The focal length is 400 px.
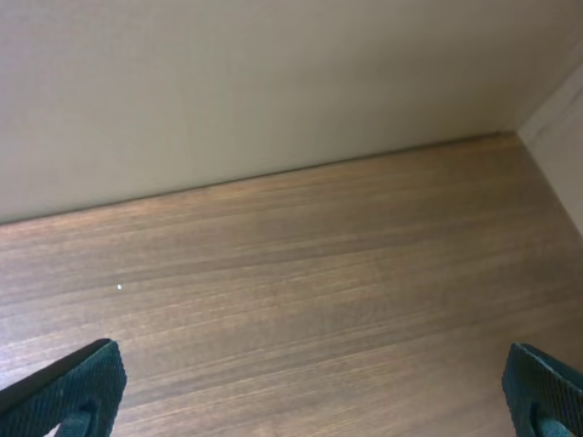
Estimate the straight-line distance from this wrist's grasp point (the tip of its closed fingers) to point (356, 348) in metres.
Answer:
0.38

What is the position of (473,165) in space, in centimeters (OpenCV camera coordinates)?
(27.7, -8.1, 58.3)

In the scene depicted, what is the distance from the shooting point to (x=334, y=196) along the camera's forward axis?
1.756 feet

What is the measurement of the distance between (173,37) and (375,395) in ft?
1.31

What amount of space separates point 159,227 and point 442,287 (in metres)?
0.36

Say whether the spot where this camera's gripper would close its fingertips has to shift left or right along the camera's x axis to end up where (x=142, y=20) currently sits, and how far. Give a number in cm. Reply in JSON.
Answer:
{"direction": "left", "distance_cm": 11.4}

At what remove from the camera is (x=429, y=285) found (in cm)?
48.9

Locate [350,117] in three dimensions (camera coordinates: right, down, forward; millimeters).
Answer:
(72, -123, 474)

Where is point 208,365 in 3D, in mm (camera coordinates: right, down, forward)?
(-87, 157, 424)

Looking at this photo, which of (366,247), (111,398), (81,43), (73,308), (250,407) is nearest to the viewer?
(111,398)

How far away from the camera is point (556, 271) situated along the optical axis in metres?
0.52

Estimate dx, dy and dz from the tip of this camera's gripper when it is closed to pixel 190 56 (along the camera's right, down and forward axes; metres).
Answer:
(-0.090, -0.171, 0.240)

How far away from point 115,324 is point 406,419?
0.33 m

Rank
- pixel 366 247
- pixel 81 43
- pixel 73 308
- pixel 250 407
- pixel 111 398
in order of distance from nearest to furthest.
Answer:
pixel 111 398
pixel 81 43
pixel 250 407
pixel 73 308
pixel 366 247

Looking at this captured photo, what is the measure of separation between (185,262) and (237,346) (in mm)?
117

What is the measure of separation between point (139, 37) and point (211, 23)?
0.184 ft

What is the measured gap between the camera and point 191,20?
30.5cm

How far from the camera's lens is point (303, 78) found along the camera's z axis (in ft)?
1.29

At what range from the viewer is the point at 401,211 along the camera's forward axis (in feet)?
1.75

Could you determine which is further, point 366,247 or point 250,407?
point 366,247

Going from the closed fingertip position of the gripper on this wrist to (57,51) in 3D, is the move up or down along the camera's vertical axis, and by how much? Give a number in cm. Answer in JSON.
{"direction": "up", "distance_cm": 15.9}

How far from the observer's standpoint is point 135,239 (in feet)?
1.58

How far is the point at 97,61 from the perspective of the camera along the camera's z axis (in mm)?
316

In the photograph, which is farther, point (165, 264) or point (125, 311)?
point (165, 264)

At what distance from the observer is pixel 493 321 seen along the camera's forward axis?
47.4 cm

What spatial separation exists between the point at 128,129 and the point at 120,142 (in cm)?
2.1
